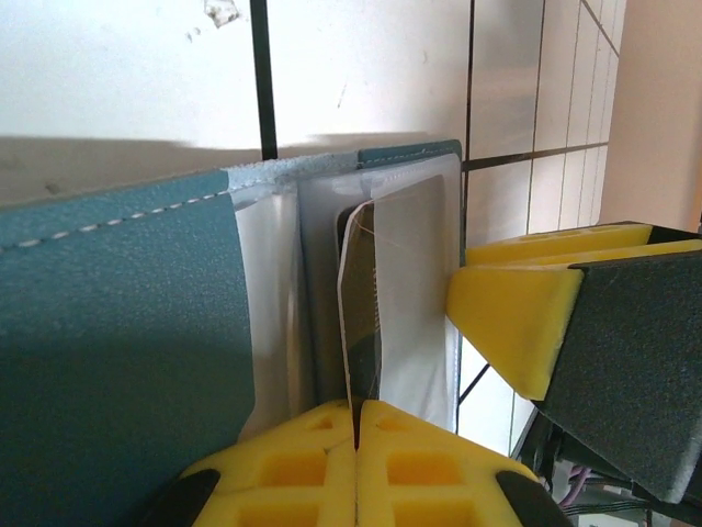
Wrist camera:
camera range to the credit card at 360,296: 0.10 m.
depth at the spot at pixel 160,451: 0.06 m.
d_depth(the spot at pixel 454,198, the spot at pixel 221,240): 0.08 m.
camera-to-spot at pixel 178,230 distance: 0.06 m.
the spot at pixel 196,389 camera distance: 0.07 m.
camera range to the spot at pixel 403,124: 0.12 m.
